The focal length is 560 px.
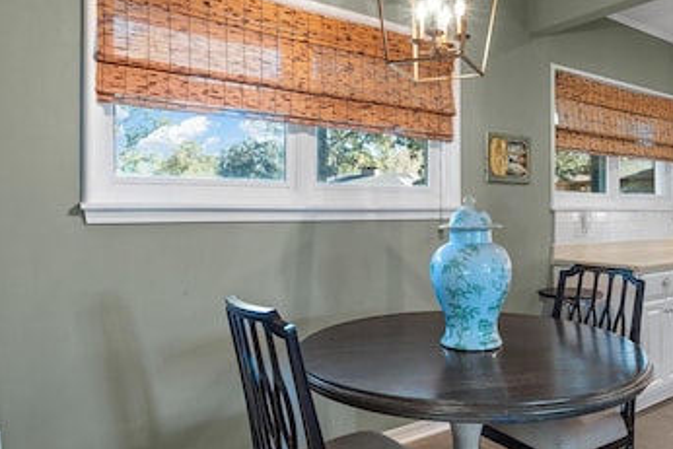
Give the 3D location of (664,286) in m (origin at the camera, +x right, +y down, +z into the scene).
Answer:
(1.99, 0.38, 3.20)

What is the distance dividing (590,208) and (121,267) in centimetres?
301

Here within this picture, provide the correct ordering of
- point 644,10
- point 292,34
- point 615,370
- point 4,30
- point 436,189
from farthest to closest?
point 644,10, point 436,189, point 292,34, point 4,30, point 615,370

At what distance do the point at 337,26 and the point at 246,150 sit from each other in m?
0.73

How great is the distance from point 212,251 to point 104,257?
1.31 feet

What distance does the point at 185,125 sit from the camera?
2.43m

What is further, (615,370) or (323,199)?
(323,199)

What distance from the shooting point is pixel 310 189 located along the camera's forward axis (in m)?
2.69

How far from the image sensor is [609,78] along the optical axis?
3.86 meters

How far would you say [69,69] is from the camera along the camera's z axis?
2121 mm

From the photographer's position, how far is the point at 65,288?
214 centimetres

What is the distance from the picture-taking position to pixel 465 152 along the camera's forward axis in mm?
3116

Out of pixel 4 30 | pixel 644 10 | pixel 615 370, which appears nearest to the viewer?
pixel 615 370

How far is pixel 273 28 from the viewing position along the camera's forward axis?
248 centimetres

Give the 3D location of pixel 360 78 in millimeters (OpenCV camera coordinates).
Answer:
(128, -709, 2704)

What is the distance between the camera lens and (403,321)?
7.30 ft

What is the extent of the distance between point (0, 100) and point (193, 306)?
3.23 ft

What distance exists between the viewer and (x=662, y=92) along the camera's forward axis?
4.22m

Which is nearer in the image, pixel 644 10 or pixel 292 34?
pixel 292 34

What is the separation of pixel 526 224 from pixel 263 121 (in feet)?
5.83

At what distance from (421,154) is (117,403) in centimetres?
183

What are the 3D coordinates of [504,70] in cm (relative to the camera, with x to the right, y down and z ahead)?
(103, -94, 329)

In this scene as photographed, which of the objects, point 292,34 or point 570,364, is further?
point 292,34
